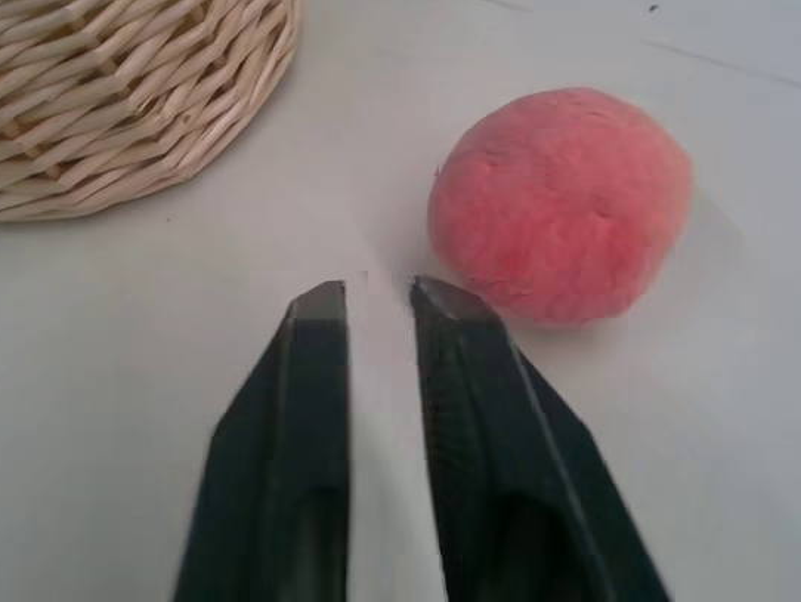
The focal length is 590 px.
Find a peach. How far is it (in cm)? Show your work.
Pixel: (559, 203)
Opposite edges: (462, 138), (658, 269)
Apparent span = √((658 - 462)² + (269 - 138)²) = 236 px
True span ≈ 5.8 cm
Depth = focal length × true span / apparent span = 590 × 5.8 / 236 = 14.5 cm
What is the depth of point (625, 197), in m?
0.133
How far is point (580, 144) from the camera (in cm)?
13.7
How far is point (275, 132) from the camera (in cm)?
22.8
